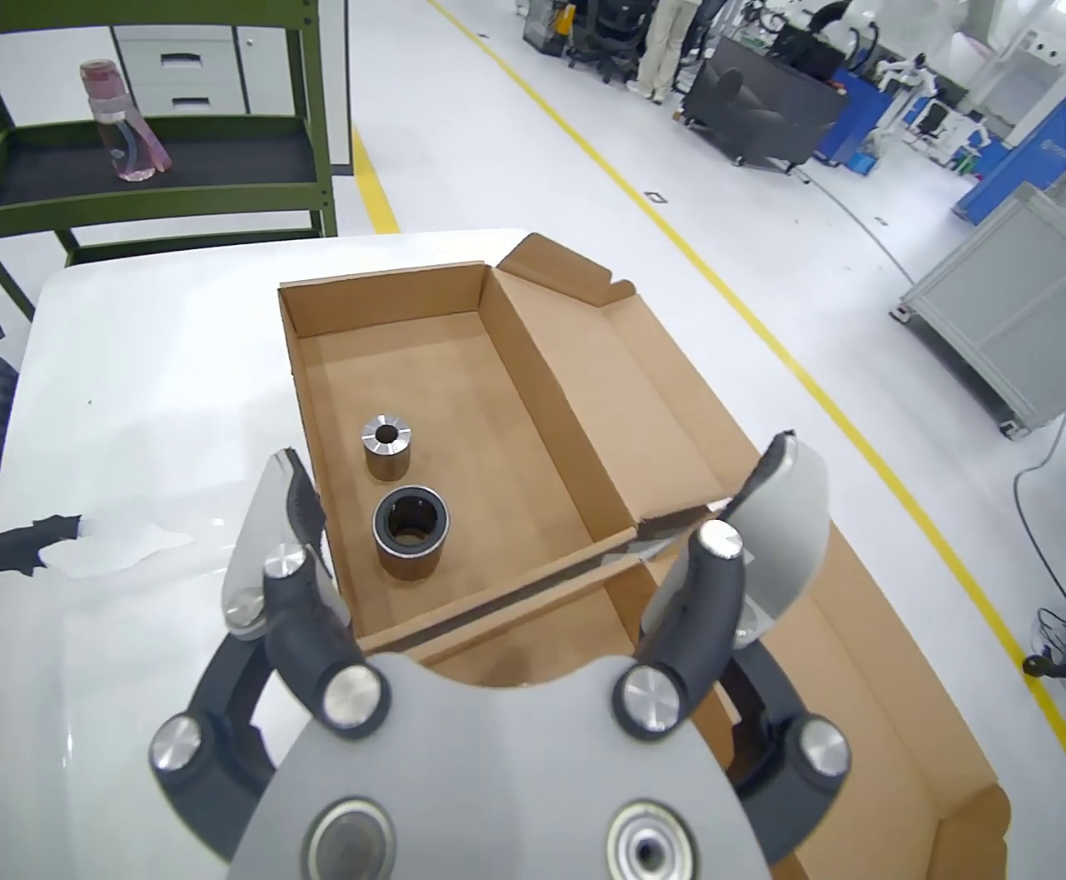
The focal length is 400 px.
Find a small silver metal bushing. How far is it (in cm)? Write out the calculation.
Pixel: (386, 435)
Edges: (386, 414), (386, 481)
Size in the image = 481 − 414 = 67 px
Physical size ≈ 5.8 cm
Depth = focal length × physical size ÷ size in the image = 400 × 5.8 ÷ 67 = 34.6 cm
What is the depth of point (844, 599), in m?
0.367
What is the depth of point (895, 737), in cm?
31.6
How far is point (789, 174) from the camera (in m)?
2.777
